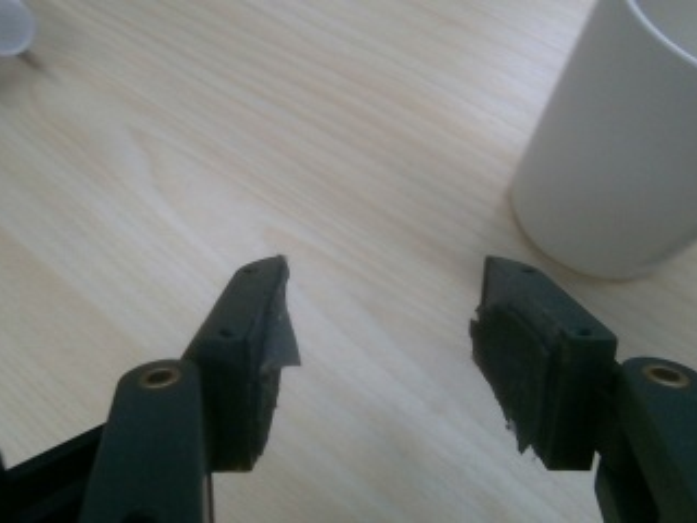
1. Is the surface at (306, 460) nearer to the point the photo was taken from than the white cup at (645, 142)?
No
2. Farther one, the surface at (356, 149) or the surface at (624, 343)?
surface at (356, 149)
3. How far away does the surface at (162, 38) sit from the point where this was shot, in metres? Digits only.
0.242
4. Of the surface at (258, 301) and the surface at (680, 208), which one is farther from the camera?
surface at (680, 208)
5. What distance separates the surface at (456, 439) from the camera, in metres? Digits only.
0.154
